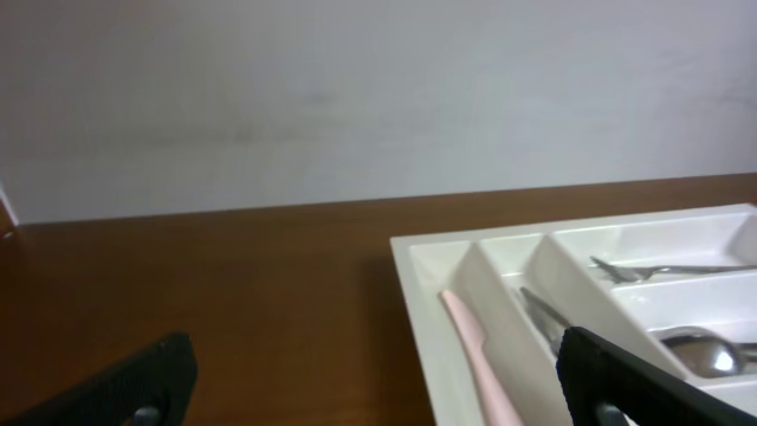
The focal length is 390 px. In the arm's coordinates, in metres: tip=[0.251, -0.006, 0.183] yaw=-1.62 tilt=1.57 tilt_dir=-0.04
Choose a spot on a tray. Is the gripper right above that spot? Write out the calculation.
Tray: pixel (479, 264)
Where the gripper would land: below the picture
Offset right in the picture ≈ 0.097 m
Offset up in the picture ≈ 0.270 m
Picture right, in the arm's axes = (cos(yaw), sin(yaw)) = (cos(-1.62), sin(-1.62)) = (-0.049, -0.999)
Picture up, in the arm's axes = (-sin(yaw), cos(yaw)) = (0.999, -0.049)
Move = offset right × picture right + offset up × picture up = 0.097 × (-0.049, -0.999) + 0.270 × (0.999, -0.049) = (0.265, -0.110) m
New position = tip + move = (0.251, -0.006) + (0.265, -0.110) = (0.516, -0.116) m
Length of the move = √(0.265² + (-0.110)²) = 0.287 m
Lined up (within 0.02 m)? 0.287 ≥ 0.02, so no
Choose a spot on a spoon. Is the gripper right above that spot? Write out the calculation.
Spoon: pixel (716, 356)
Where the gripper would land: below the picture
Offset right in the picture ≈ 0.267 m
Offset up in the picture ≈ 0.159 m
Picture right, in the arm's axes = (cos(yaw), sin(yaw)) = (cos(-1.62), sin(-1.62)) = (-0.049, -0.999)
Picture up, in the arm's axes = (-sin(yaw), cos(yaw)) = (0.999, -0.049)
Move = offset right × picture right + offset up × picture up = 0.267 × (-0.049, -0.999) + 0.159 × (0.999, -0.049) = (0.146, -0.275) m
New position = tip + move = (0.251, -0.006) + (0.146, -0.275) = (0.397, -0.281) m
Length of the move = √(0.146² + (-0.275)²) = 0.311 m
Lined up (within 0.02 m)? 0.311 ≥ 0.02, so no
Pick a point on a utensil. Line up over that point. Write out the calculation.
Utensil: pixel (623, 273)
Where the gripper would land: below the picture
Offset right in the picture ≈ 0.265 m
Offset up in the picture ≈ 0.286 m
Picture right, in the arm's axes = (cos(yaw), sin(yaw)) = (cos(-1.62), sin(-1.62)) = (-0.049, -0.999)
Picture up, in the arm's axes = (-sin(yaw), cos(yaw)) = (0.999, -0.049)
Move = offset right × picture right + offset up × picture up = 0.265 × (-0.049, -0.999) + 0.286 × (0.999, -0.049) = (0.273, -0.279) m
New position = tip + move = (0.251, -0.006) + (0.273, -0.279) = (0.524, -0.285) m
Length of the move = √(0.273² + (-0.279)²) = 0.390 m
Lined up before moving (within 0.02 m)? 0.390 ≥ 0.02, so no
